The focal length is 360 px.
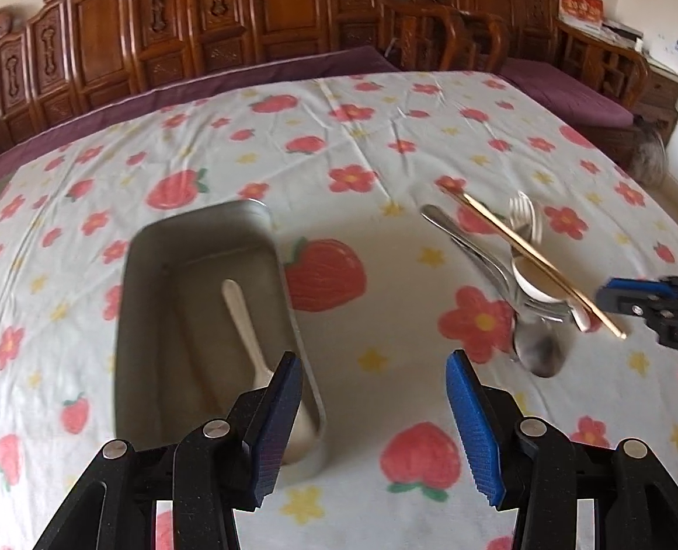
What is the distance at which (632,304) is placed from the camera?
179 millimetres

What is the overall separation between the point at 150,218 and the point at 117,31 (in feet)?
3.66

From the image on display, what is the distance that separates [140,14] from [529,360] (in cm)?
143.7

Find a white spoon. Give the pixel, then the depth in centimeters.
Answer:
(243, 321), 26.4 centimeters

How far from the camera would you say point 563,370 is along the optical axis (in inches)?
8.89

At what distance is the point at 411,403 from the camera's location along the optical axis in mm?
223

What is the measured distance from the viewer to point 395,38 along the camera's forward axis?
996 millimetres

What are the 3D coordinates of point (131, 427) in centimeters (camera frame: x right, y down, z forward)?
(-12.6, 9.0, 17.5)

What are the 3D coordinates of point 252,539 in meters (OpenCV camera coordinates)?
(-0.056, 0.156, 0.167)

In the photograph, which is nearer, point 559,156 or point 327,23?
point 559,156

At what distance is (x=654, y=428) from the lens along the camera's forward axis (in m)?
0.18

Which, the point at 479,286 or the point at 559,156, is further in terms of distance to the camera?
the point at 559,156

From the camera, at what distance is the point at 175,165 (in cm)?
43.0

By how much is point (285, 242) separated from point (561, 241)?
0.27 meters

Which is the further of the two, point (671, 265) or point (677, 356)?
point (671, 265)

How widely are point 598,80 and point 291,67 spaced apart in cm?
115.4

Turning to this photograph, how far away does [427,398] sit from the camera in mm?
224

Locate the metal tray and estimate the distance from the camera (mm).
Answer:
(142, 293), 256 mm

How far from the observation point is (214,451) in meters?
0.07
